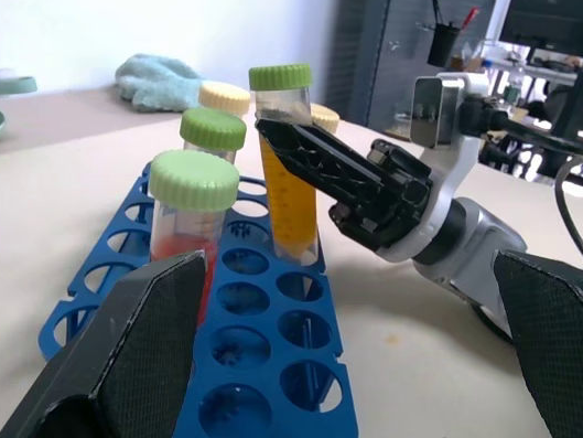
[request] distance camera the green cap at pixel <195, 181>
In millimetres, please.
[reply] 157 mm
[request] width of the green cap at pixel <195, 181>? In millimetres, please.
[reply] 32 mm
